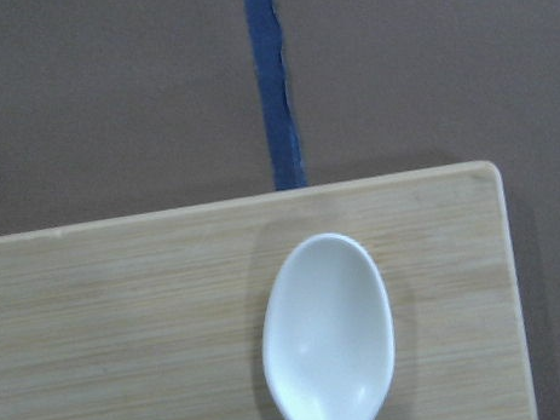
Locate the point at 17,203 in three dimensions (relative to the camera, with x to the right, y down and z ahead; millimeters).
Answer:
(-77, -2, 169)

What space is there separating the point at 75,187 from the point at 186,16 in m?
0.060

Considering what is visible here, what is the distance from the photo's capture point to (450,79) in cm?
16.6

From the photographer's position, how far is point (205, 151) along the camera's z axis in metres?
0.167

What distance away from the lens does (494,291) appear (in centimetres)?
15.1

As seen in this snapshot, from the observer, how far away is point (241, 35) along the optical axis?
0.168 m

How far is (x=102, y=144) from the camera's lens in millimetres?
168

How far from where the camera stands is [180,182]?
0.167 meters

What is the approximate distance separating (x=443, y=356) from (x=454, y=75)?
81 millimetres

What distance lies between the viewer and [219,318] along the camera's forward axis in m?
0.152

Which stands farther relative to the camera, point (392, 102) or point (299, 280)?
point (392, 102)

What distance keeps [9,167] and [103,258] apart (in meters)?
0.044

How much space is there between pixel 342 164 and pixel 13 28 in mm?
105

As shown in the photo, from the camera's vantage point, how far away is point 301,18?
167 millimetres

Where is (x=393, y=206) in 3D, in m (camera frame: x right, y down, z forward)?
(0.031, -0.001, 0.151)

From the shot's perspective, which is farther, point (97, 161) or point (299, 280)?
point (97, 161)

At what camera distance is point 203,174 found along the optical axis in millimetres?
167

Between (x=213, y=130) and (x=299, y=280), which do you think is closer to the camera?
(x=299, y=280)

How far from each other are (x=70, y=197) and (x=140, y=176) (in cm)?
2.2

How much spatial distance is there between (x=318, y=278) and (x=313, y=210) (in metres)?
0.019

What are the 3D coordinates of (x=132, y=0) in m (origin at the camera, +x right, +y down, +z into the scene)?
(-0.043, -0.062, 0.169)
